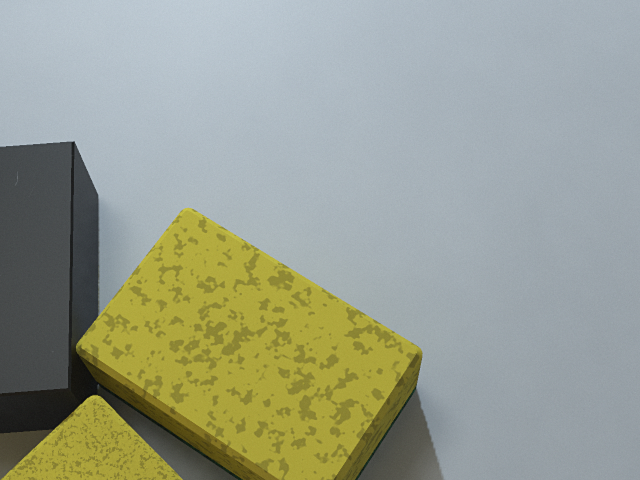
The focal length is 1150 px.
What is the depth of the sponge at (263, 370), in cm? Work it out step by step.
Actual size ≈ 9.9 cm
Endpoints: (126, 281), (378, 445)
Size in pixels = sqrt((378 - 126)^2 + (445 - 281)^2) = 301 px
Distance from the camera = focal length * actual size / size in pixels = 1150 * 9.9 / 301 = 37.8 cm
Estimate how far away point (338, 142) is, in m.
0.44
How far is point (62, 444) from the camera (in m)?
0.36
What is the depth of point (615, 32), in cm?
45.9
